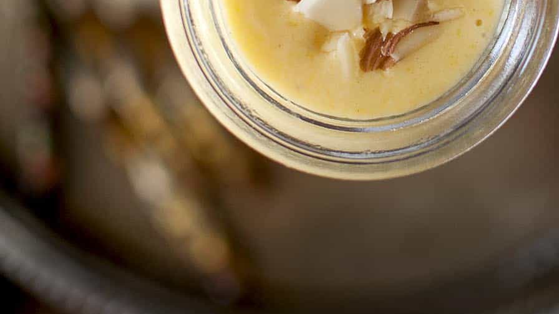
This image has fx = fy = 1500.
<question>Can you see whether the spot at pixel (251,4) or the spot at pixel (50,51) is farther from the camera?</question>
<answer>The spot at pixel (50,51)</answer>
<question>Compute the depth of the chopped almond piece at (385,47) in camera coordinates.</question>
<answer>27.7 cm</answer>
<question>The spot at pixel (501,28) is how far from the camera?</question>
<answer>28.7 cm</answer>
